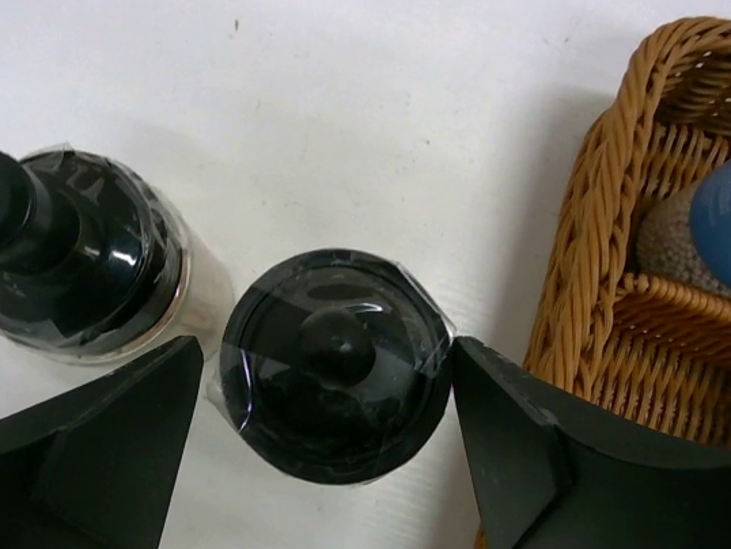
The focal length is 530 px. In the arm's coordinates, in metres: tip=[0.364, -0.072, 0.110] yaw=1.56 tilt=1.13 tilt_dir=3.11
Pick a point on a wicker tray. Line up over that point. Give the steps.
Wicker tray: pixel (671, 356)
Spot straight below the gripper: (323, 349)
Gap right in the image ≈ 0.160 m
Gap up in the image ≈ 0.009 m
Image right, in the arm's axes = (cos(yaw), sin(yaw)) = (cos(1.56), sin(1.56)) = (0.011, 1.000)
Image up, in the arm's axes = (-sin(yaw), cos(yaw)) = (-1.000, 0.011)
Move = gap right · image right + gap up · image up = 0.160 · (0.011, 1.000) + 0.009 · (-1.000, 0.011) = (-0.007, 0.160) m
Target = tip + move = (0.364, -0.072) + (-0.007, 0.160) = (0.357, 0.088) m
Distance to move = √((-0.007)² + 0.160²) = 0.160 m
Lined up to begin with (within 0.02 m)? 0.160 ≥ 0.02, so no
